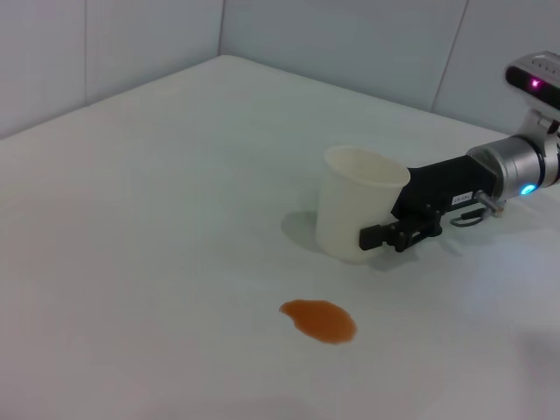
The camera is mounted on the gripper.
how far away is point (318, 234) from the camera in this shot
18.5 inches
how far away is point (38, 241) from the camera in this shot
15.5 inches
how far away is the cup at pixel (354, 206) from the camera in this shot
16.8 inches
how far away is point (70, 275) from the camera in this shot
14.5 inches
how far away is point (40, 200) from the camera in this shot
17.3 inches
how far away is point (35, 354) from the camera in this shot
12.0 inches
